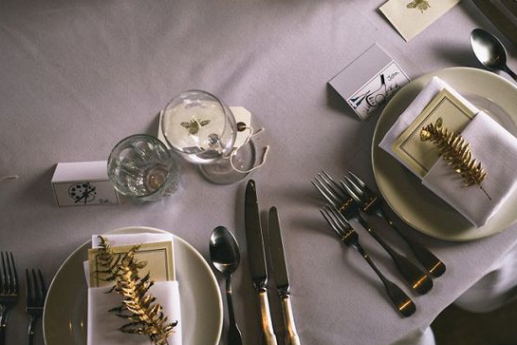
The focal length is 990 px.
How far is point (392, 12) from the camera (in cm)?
133.1
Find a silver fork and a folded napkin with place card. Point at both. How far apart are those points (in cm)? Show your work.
Silver fork: at (4, 305), depth ≈ 128.5 cm
Folded napkin with place card: at (480, 142), depth ≈ 122.1 cm
Offset across the image ≈ 64.4 cm
Depth offset = 128.5 - 122.1 = 6.4 cm
Distance = √(offset across the image² + depth offset²) = √(64.4² + 6.4²) = 64.7 cm
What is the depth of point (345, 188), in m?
1.276
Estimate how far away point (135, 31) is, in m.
1.379
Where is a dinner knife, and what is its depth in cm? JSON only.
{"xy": [259, 277], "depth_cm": 125.5}
